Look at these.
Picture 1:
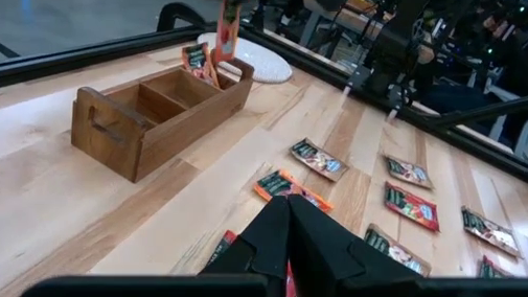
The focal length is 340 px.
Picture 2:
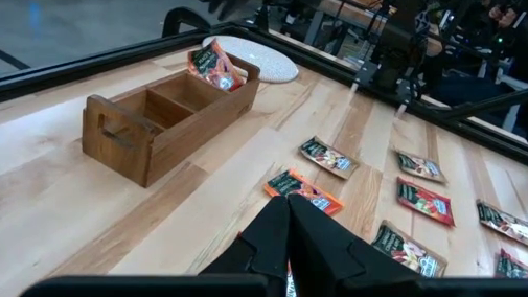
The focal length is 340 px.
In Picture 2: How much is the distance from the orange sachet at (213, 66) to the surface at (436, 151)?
about 40.8cm
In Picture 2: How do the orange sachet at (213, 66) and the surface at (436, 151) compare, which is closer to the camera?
the orange sachet at (213, 66)
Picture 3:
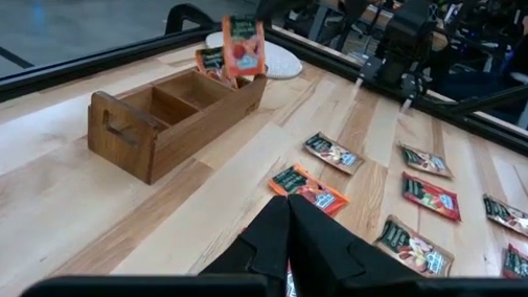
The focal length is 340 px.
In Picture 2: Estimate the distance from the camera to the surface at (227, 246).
about 28.8cm
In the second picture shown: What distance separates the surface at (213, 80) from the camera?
about 44.5cm
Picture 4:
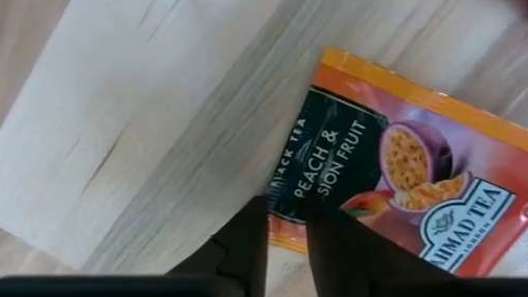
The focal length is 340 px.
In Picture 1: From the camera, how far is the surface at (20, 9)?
about 239.9cm
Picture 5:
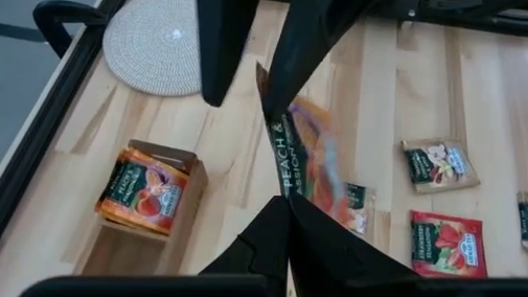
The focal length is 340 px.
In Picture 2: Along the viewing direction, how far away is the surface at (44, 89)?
about 39.1cm
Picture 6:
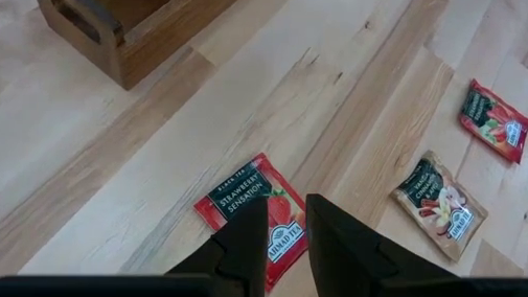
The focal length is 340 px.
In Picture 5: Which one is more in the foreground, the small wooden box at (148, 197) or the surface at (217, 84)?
the surface at (217, 84)
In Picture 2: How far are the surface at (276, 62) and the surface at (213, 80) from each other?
about 28.3cm
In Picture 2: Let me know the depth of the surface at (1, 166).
about 28.3cm
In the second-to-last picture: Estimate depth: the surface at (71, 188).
about 37.5cm
